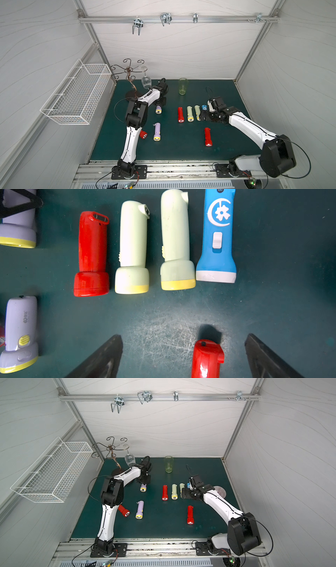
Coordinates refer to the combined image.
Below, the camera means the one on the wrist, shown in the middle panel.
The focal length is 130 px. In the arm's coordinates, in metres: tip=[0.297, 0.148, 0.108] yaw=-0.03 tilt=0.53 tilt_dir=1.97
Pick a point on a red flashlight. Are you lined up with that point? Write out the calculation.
Red flashlight: at (207, 363)
Where the gripper would land: (196, 308)
Error right in the picture ≈ 0.017 m
Error up in the picture ≈ -0.053 m
Picture right, in the arm's axes = (cos(yaw), sin(yaw)) = (cos(-0.03), sin(-0.03)) = (1.000, -0.030)
Picture up, in the arm's axes = (-sin(yaw), cos(yaw)) = (0.030, 1.000)
Move = error right * picture right + error up * picture up = 0.017 * (1.000, -0.030) + (-0.053) * (0.030, 1.000) = (0.015, -0.054) m
Goal = tip + move = (0.297, 0.148) + (0.015, -0.054) = (0.312, 0.094) m
Distance to move = sqrt(0.015^2 + (-0.054)^2) = 0.056 m
Lined up (within 0.02 m)? 0.056 >= 0.02, so no
